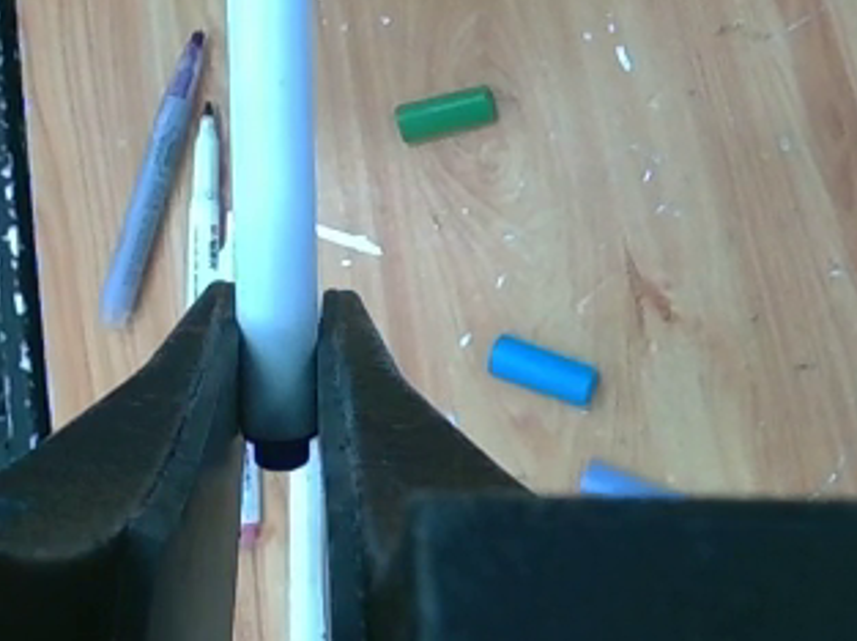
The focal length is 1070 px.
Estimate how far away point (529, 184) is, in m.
0.334
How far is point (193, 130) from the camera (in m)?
0.372
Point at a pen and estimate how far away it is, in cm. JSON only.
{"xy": [171, 124], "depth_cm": 36.5}
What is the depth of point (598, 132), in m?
0.331
